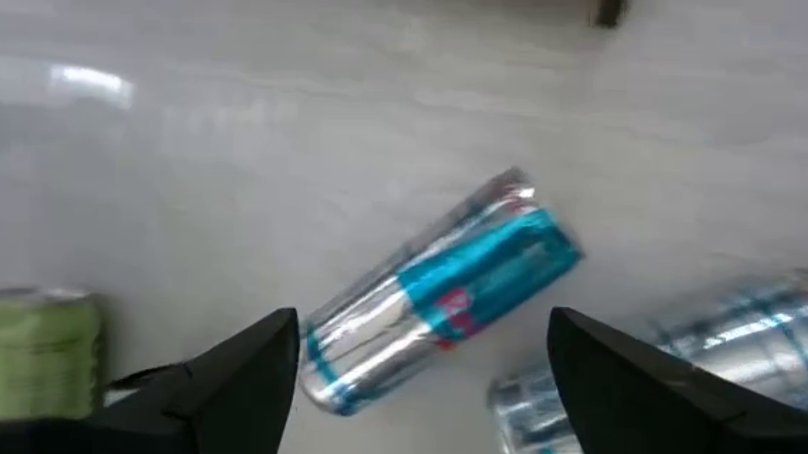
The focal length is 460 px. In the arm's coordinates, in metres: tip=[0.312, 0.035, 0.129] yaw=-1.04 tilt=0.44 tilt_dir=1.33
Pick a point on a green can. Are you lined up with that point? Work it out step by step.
Green can: pixel (33, 326)
Where the gripper would land: (474, 286)
Error right in the image ≈ -0.238 m
Error up in the image ≈ -0.030 m
Image right, in the arm's axes = (cos(yaw), sin(yaw)) = (cos(-1.04), sin(-1.04)) = (0.506, -0.862)
Image up, in the arm's axes = (-sin(yaw), cos(yaw)) = (0.862, 0.506)
Move = error right × image right + error up × image up = -0.238 × (0.506, -0.862) + (-0.030) × (0.862, 0.506) = (-0.146, 0.190) m
Target = tip + move = (0.312, 0.035) + (-0.146, 0.190) = (0.166, 0.225) m
Distance to move = √((-0.146)² + 0.190²) = 0.240 m
Lined up (within 0.02 m)? 0.240 ≥ 0.02, so no
